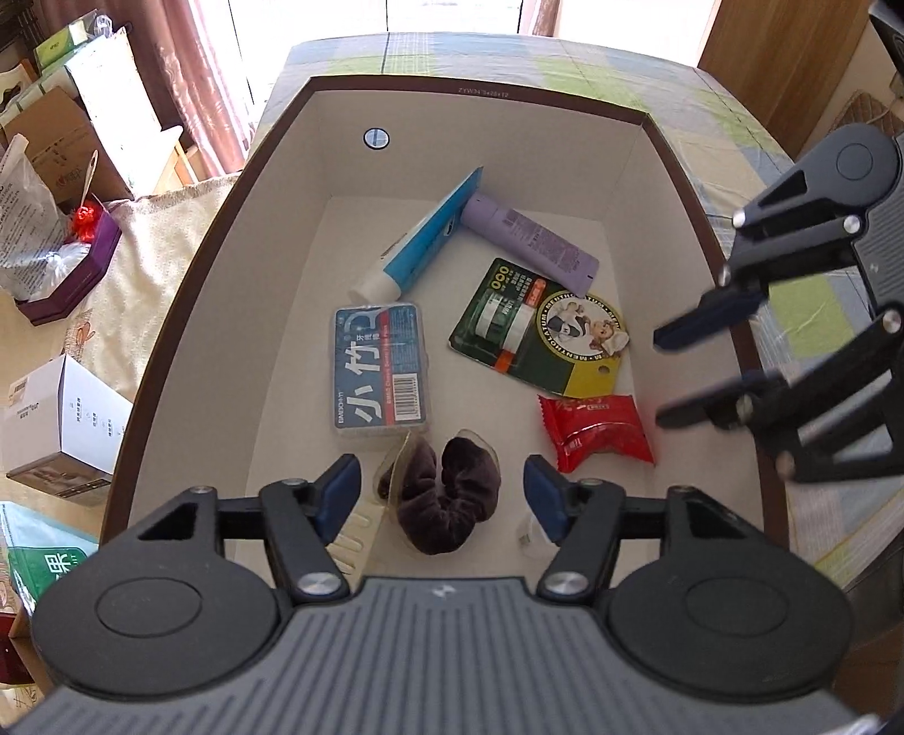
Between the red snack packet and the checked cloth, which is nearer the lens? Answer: red snack packet
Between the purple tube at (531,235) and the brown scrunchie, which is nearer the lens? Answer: brown scrunchie
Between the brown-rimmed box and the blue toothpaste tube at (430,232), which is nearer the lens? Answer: brown-rimmed box
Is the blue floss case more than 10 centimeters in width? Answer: No.
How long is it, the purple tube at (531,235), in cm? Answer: 11.3
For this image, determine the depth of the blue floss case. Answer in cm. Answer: 23.1
